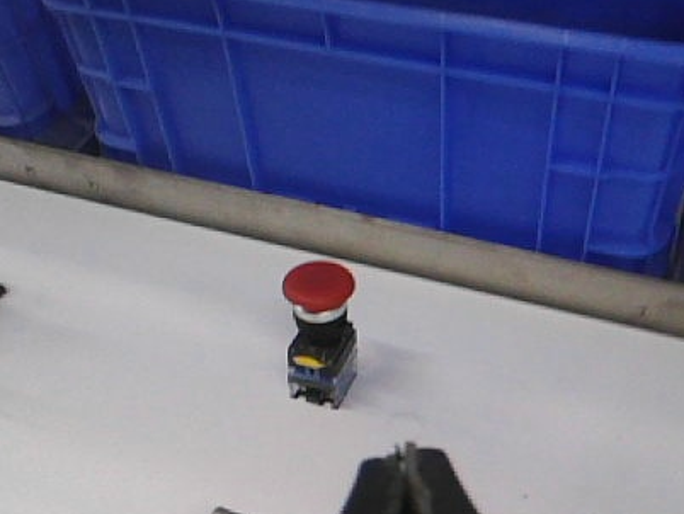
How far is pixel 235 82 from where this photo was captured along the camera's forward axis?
53.5 cm

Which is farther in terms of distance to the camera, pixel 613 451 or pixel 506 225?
pixel 506 225

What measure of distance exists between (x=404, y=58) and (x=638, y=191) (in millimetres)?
154

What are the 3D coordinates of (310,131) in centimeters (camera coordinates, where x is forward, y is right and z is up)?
(54.3, -2.0, 8.0)

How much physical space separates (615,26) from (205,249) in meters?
0.404

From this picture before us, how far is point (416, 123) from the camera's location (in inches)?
19.83

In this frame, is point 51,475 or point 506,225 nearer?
point 51,475

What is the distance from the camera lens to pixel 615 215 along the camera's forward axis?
0.492 metres

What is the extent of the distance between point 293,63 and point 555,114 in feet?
0.523

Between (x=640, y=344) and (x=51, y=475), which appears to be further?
(x=640, y=344)

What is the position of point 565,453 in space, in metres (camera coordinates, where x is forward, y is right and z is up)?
(0.438, 0.119, -0.105)

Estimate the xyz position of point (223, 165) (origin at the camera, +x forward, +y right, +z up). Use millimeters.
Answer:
(597, -83, 64)

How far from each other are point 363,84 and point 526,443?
0.227 meters

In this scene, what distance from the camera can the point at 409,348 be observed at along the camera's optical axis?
50.9 centimetres

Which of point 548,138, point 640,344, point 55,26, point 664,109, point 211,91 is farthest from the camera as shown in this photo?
point 55,26

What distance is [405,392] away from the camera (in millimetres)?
479

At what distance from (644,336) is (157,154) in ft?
1.175

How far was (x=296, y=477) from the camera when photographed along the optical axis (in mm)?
433

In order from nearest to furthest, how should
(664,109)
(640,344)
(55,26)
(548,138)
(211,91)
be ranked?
(664,109) < (548,138) < (640,344) < (211,91) < (55,26)

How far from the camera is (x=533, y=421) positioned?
45.7 cm

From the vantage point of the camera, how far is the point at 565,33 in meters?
0.430

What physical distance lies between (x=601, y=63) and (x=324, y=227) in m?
0.225

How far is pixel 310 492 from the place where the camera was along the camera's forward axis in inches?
16.70
